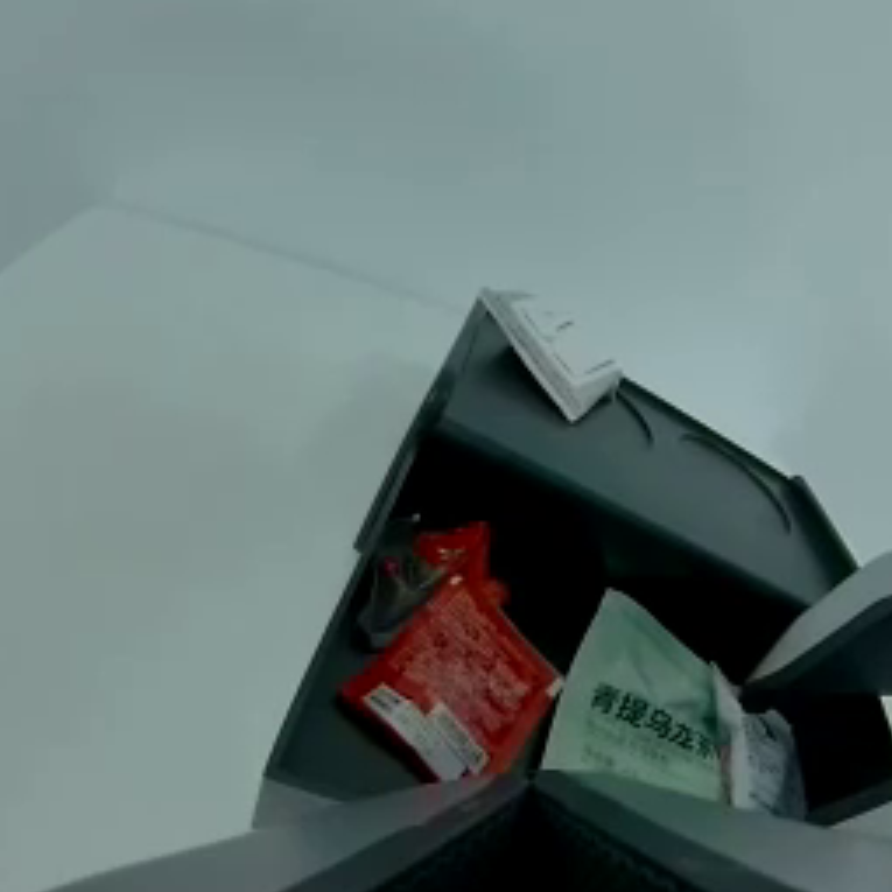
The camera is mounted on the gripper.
In the real world, how wide is the red packet at (466, 690), in centimetres? A rough figure will do.
6 cm.

Please tell me the depth of the red packet at (466, 690) as seen from the camera. Give it in centimetres. A rough figure will do.
18 cm.

